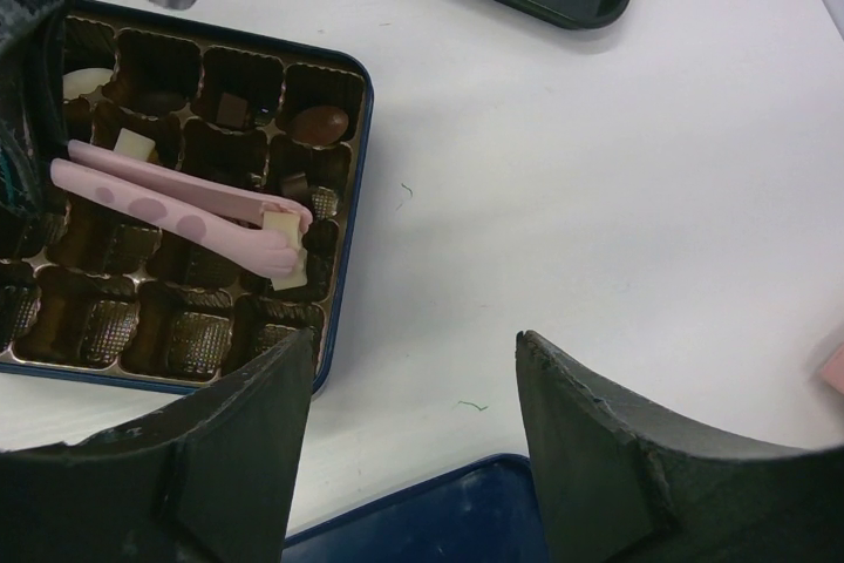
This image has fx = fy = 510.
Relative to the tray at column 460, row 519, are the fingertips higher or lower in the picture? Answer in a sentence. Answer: The fingertips are higher in the picture.
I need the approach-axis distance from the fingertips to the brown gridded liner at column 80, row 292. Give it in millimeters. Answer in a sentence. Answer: Counting only the direction the gripper points, the brown gridded liner at column 80, row 292 is ahead of the jaw tips by 72 mm.
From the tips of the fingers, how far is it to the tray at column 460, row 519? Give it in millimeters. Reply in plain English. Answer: Straight-line range from the fingertips to the tray at column 460, row 519: 162 mm.
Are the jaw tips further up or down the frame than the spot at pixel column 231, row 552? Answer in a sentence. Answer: In the frame, the jaw tips appear further up.
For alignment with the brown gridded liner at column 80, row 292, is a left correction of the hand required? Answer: yes
